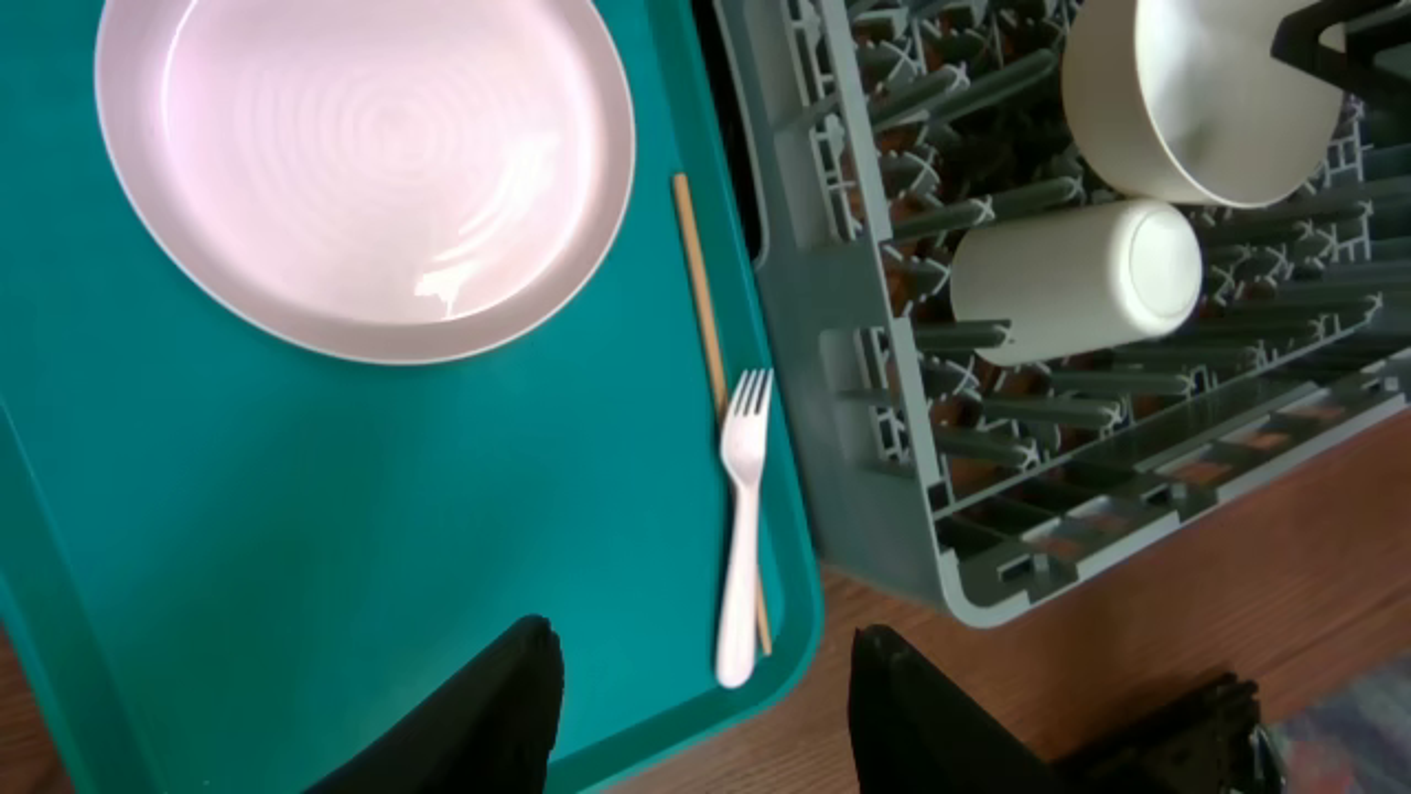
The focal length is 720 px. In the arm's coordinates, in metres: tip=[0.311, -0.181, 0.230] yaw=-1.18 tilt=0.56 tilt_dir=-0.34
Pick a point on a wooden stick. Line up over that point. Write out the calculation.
Wooden stick: at (677, 179)
Going straight down, the gripper lands at: (498, 449)
Offset right in the image ≈ 0.080 m
Offset up in the image ≈ 0.123 m
Image right, in the arm's axes = (cos(yaw), sin(yaw)) = (cos(-1.18), sin(-1.18)) = (0.381, -0.925)
Image up, in the arm's axes = (-sin(yaw), cos(yaw)) = (0.925, 0.381)
Move = offset right × image right + offset up × image up = 0.080 × (0.381, -0.925) + 0.123 × (0.925, 0.381) = (0.144, -0.027) m
New position = tip + move = (0.311, -0.181) + (0.144, -0.027) = (0.455, -0.208) m
Length of the move = √(0.144² + (-0.027)²) = 0.147 m
Already lined up (within 0.02 m)? 0.147 ≥ 0.02, so no
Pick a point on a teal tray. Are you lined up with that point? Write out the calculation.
Teal tray: at (296, 517)
Going straight down, the gripper lands at: (498, 449)
Offset right in the image ≈ -0.079 m
Offset up in the image ≈ -0.024 m
Image right, in the arm's axes = (cos(yaw), sin(yaw)) = (cos(-1.18), sin(-1.18)) = (0.381, -0.925)
Image up, in the arm's axes = (-sin(yaw), cos(yaw)) = (0.925, 0.381)
Move = offset right × image right + offset up × image up = -0.079 × (0.381, -0.925) + (-0.024) × (0.925, 0.381) = (-0.052, 0.064) m
New position = tip + move = (0.311, -0.181) + (-0.052, 0.064) = (0.259, -0.117) m
Length of the move = √((-0.052)² + 0.064²) = 0.082 m
Lined up (within 0.02 m)? 0.082 ≥ 0.02, so no
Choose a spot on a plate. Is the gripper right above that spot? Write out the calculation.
Plate: at (375, 151)
Going straight down, the gripper lands at: (498, 449)
Offset right in the image ≈ -0.047 m
Offset up in the image ≈ 0.121 m
Image right, in the arm's axes = (cos(yaw), sin(yaw)) = (cos(-1.18), sin(-1.18)) = (0.381, -0.925)
Image up, in the arm's axes = (-sin(yaw), cos(yaw)) = (0.925, 0.381)
Move = offset right × image right + offset up × image up = -0.047 × (0.381, -0.925) + 0.121 × (0.925, 0.381) = (0.094, 0.090) m
New position = tip + move = (0.311, -0.181) + (0.094, 0.090) = (0.405, -0.091) m
Length of the move = √(0.094² + 0.090²) = 0.130 m
Lined up (within 0.02 m)? 0.130 ≥ 0.02, so no
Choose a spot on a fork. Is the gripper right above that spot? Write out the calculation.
Fork: at (746, 415)
Going straight down, the gripper lands at: (498, 449)
Offset right in the image ≈ 0.111 m
Offset up in the image ≈ 0.014 m
Image right, in the arm's axes = (cos(yaw), sin(yaw)) = (cos(-1.18), sin(-1.18)) = (0.381, -0.925)
Image up, in the arm's axes = (-sin(yaw), cos(yaw)) = (0.925, 0.381)
Move = offset right × image right + offset up × image up = 0.111 × (0.381, -0.925) + 0.014 × (0.925, 0.381) = (0.055, -0.097) m
New position = tip + move = (0.311, -0.181) + (0.055, -0.097) = (0.366, -0.278) m
Length of the move = √(0.055² + (-0.097)²) = 0.112 m
Lined up (within 0.02 m)? 0.112 ≥ 0.02, so no
